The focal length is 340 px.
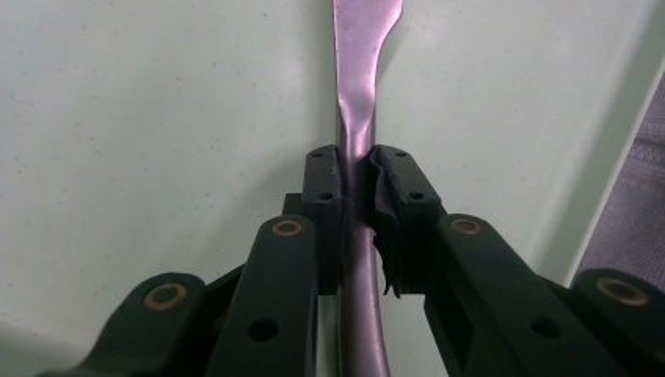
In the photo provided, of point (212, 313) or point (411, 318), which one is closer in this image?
point (212, 313)

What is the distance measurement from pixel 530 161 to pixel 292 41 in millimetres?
98

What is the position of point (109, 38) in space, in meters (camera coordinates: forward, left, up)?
(0.091, 0.060, 0.040)

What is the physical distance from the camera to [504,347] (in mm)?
49

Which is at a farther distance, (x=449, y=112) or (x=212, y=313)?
(x=449, y=112)

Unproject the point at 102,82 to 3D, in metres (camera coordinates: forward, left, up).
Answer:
(0.091, 0.061, 0.028)

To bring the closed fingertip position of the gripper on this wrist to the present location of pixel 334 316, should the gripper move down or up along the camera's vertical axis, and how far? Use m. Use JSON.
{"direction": "down", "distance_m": 0.031}

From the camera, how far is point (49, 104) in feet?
0.287

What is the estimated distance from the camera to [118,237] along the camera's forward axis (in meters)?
0.092

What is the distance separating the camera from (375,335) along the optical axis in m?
0.098

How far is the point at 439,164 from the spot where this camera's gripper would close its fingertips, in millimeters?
32

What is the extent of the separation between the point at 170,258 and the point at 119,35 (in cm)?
6.3

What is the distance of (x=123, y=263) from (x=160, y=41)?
62 millimetres

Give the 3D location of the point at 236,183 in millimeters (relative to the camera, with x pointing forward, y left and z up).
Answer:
(100, 28, 1)

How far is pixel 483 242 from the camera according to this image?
0.070m

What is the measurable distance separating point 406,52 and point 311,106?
3.8cm

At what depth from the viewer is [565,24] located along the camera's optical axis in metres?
0.132

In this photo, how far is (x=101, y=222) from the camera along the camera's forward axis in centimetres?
9.1

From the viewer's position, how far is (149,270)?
3.70 inches

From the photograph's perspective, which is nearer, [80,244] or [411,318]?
[80,244]

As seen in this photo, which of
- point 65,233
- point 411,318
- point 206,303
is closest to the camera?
point 206,303

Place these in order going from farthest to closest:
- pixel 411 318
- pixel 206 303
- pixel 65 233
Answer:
pixel 411 318 → pixel 65 233 → pixel 206 303

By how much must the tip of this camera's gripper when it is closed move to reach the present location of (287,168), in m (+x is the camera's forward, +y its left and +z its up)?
(-0.008, 0.024, 0.012)

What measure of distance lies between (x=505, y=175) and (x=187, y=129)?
0.111 metres

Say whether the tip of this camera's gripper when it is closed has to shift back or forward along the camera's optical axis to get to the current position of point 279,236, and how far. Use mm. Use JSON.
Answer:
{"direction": "back", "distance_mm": 41}

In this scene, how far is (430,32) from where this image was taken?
116 mm
